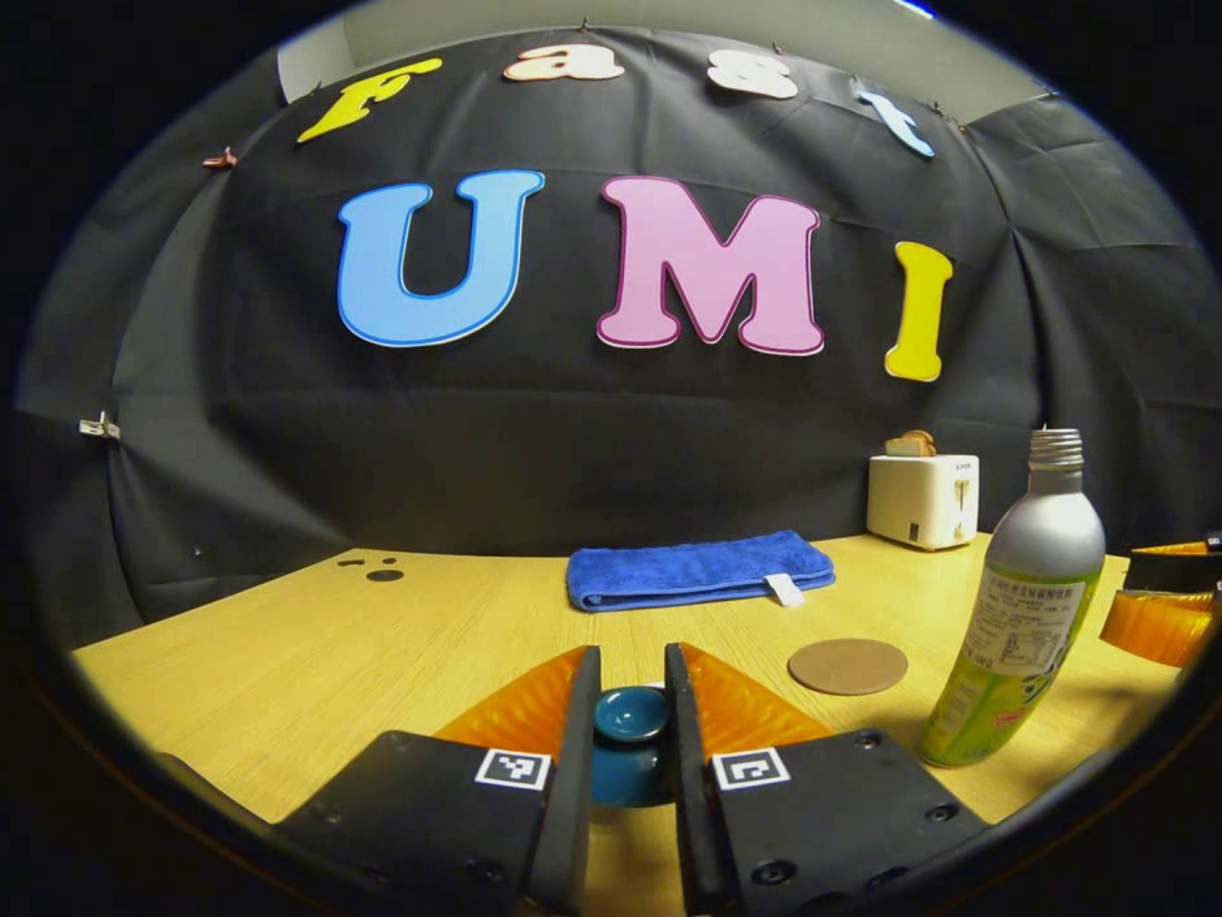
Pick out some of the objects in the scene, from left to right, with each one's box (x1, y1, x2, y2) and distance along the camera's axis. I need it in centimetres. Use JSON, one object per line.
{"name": "blue letter U", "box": [338, 170, 545, 347], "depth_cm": 49.9}
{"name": "blue towel", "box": [566, 531, 835, 611], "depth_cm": 47.7}
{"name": "pink letter M", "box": [597, 177, 824, 355], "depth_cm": 53.4}
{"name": "brown round coaster", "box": [788, 639, 907, 695], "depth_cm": 25.5}
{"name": "white toaster", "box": [866, 455, 979, 550], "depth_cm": 53.5}
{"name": "yellow letter I", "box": [885, 242, 953, 382], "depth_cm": 63.1}

